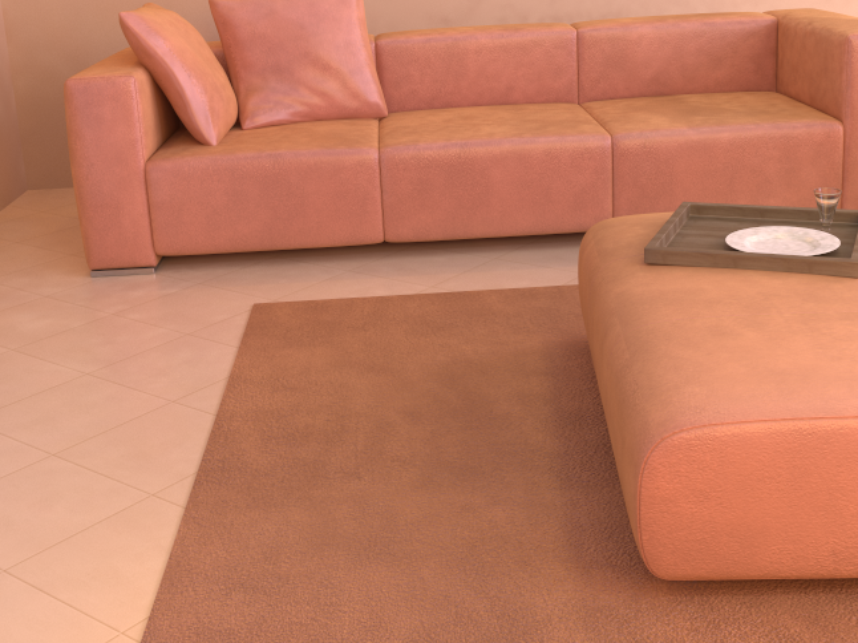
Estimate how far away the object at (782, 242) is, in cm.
257.1
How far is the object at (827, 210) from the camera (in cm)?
268.9
